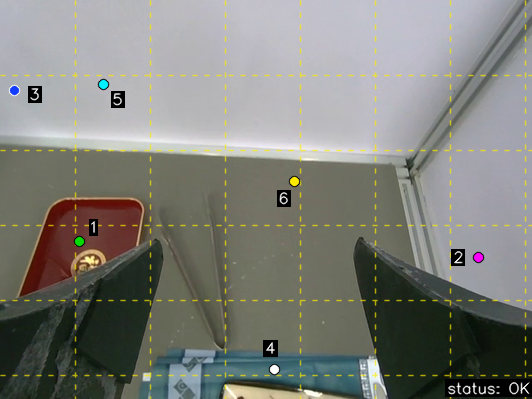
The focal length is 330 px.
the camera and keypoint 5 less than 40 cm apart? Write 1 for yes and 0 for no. 0
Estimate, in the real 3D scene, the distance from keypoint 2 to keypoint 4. around 35.5 cm
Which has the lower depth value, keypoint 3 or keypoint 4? keypoint 4
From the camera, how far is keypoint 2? around 50.0 cm
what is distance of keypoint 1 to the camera around 55.7 cm
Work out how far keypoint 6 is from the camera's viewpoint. around 64.8 cm
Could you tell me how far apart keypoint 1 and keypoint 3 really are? around 29.6 cm
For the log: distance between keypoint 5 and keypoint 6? around 38.5 cm
